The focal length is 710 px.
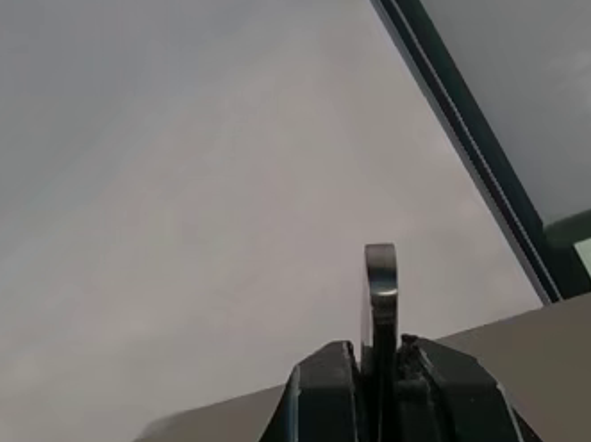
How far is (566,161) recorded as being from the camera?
0.76 meters

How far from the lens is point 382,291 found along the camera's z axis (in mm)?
80

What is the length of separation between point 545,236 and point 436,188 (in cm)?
13.4

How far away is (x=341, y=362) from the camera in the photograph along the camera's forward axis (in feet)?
0.27

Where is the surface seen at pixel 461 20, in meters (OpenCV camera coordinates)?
(0.165, -0.198, 0.727)

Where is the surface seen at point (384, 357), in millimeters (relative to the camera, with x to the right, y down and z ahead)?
(10, 16, 80)

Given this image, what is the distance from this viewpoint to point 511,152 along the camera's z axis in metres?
0.77

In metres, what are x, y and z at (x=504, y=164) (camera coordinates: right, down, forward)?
(0.225, -0.060, 0.774)

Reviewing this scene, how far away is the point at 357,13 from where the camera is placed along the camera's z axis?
0.79 m

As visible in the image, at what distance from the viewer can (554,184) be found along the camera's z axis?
77.4 cm

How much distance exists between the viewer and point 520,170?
77.6 cm

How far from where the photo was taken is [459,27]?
73.0 centimetres

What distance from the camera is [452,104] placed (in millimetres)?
750
